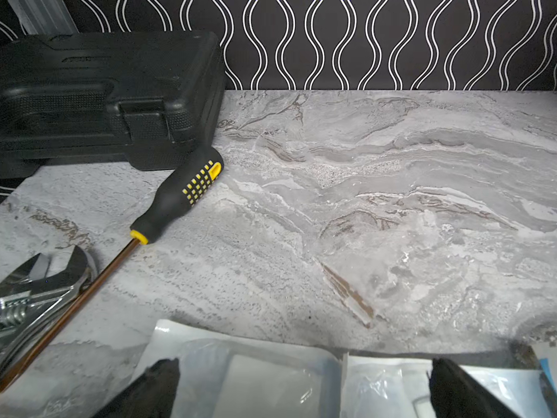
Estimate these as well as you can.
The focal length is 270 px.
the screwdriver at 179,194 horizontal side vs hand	left
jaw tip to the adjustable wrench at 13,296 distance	7.3 in
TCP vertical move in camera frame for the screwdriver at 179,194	up
